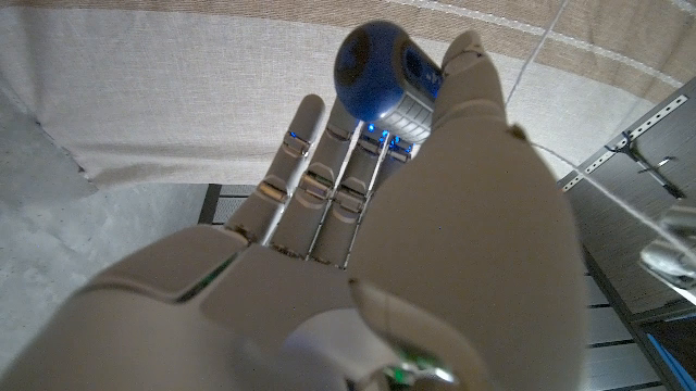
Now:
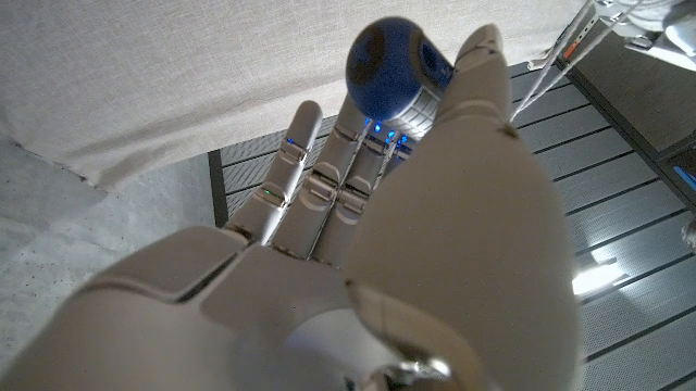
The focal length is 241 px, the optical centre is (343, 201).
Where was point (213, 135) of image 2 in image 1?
[227, 171]
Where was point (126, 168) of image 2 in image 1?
[129, 174]
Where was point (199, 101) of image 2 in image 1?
[227, 140]
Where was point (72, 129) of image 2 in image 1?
[97, 126]
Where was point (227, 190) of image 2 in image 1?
[215, 218]
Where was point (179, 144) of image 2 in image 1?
[191, 170]
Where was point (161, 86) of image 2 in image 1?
[198, 118]
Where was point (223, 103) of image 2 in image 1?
[247, 149]
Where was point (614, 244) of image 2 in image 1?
out of view
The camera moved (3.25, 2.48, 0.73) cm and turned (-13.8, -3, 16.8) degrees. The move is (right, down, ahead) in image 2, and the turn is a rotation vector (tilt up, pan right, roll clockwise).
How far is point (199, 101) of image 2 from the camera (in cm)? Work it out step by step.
Same point in image 1: (227, 140)
Lens distortion: small, but non-square pixels can throw off triangulation
Depth ≈ 58.5 cm
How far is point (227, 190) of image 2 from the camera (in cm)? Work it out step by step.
Same point in image 1: (215, 218)
Lens distortion: small
Without the rotation = (215, 218) rotated by (13.8, 3, -16.8) degrees = (233, 194)
Disparity in x = 233 − 227 = 6 px, too small to triangulate
Depth ≈ 148.0 cm
